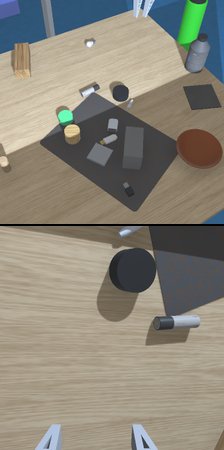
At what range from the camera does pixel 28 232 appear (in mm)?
301

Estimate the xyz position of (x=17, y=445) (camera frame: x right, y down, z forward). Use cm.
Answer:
(-11.5, 13.1, 35.1)

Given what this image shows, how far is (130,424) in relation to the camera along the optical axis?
1.353ft

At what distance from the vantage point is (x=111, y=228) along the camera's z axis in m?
0.337

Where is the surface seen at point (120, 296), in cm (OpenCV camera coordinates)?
(1.1, -5.3, 36.2)

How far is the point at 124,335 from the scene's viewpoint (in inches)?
14.82

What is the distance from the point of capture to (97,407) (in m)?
0.384

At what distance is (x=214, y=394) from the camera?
0.466m

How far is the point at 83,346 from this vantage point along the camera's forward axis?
1.170 feet

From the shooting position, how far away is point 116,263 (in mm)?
329

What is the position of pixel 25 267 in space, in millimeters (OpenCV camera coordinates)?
(-96, -77, 308)

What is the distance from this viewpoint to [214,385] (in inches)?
18.19
